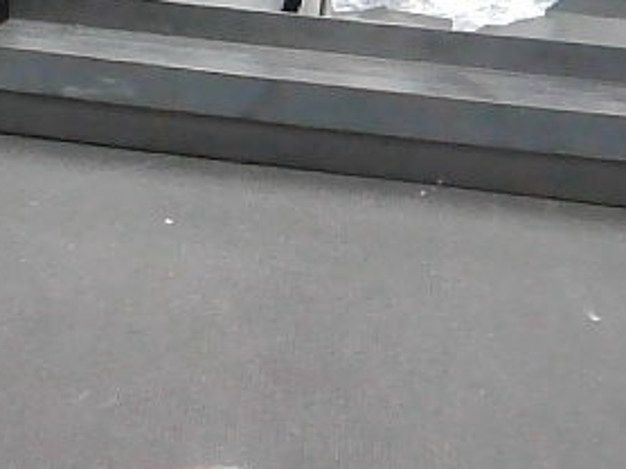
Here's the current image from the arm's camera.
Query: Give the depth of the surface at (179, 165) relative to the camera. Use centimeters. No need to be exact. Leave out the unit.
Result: 91
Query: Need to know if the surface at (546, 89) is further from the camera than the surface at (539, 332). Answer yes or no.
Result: yes
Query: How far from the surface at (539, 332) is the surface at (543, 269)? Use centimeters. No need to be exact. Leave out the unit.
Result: 9
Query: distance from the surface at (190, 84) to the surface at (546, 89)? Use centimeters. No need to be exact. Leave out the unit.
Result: 43
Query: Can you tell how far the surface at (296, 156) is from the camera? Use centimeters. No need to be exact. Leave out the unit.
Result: 93
